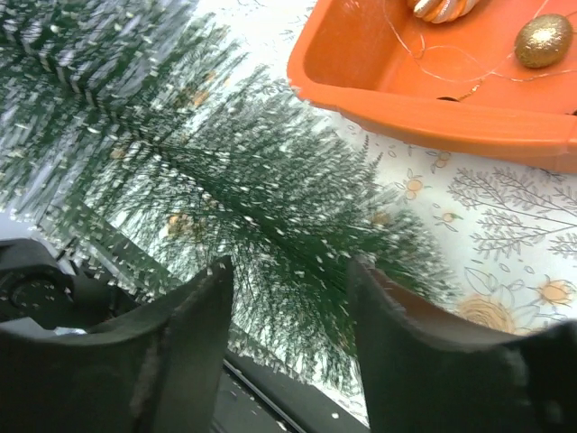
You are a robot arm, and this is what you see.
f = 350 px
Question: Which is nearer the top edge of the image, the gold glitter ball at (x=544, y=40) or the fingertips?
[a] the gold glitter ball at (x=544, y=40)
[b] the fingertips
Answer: a

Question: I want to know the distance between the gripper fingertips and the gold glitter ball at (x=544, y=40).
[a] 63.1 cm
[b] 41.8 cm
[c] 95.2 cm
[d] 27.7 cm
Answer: d

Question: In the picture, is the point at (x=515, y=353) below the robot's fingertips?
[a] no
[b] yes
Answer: b

